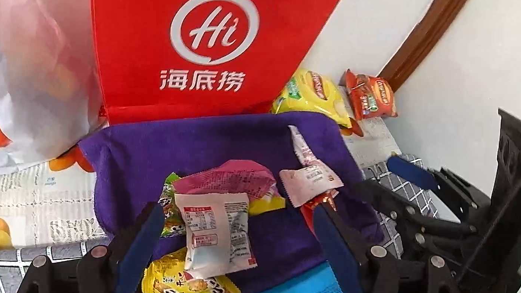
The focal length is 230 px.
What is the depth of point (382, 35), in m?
0.43
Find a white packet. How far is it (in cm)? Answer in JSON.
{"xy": [216, 235], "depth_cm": 17.5}
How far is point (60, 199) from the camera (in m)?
0.20
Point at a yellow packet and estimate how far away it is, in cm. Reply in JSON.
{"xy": [182, 282], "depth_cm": 15.8}
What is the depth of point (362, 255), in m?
0.07
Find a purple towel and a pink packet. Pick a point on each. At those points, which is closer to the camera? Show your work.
Purple towel: pixel (186, 146), depth ≈ 28.1 cm
Pink packet: pixel (235, 179), depth ≈ 21.2 cm
Depths: 21.2 < 28.1
Closer to the camera: pink packet
